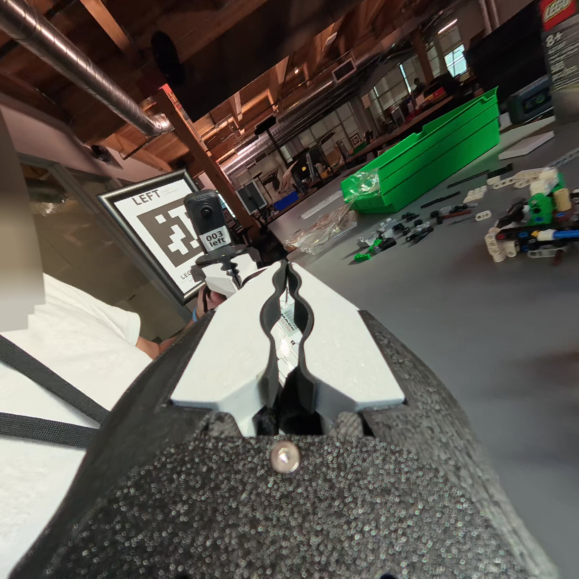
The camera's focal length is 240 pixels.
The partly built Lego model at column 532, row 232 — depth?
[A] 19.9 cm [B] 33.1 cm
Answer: A
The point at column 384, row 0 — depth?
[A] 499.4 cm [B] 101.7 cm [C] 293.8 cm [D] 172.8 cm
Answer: A
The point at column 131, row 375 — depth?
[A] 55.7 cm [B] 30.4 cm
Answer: B
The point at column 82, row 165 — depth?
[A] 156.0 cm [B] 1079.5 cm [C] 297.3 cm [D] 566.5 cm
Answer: C
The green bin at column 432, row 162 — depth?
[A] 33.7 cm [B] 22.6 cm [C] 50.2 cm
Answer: C
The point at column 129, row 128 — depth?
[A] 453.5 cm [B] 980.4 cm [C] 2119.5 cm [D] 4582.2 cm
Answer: A
